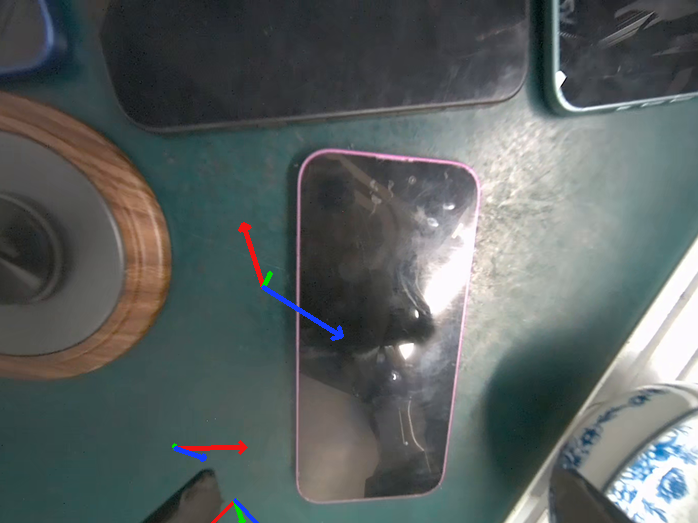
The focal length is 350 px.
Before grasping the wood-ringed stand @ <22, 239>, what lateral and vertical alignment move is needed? Jog 117 millimetres left and 54 millimetres up.
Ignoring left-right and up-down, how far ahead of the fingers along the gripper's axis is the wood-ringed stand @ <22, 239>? 48 millimetres from the fingertips.
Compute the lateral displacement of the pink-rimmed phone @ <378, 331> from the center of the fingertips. 2 millimetres left, roughly.
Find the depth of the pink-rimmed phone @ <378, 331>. Roughly 150 millimetres from the viewpoint.
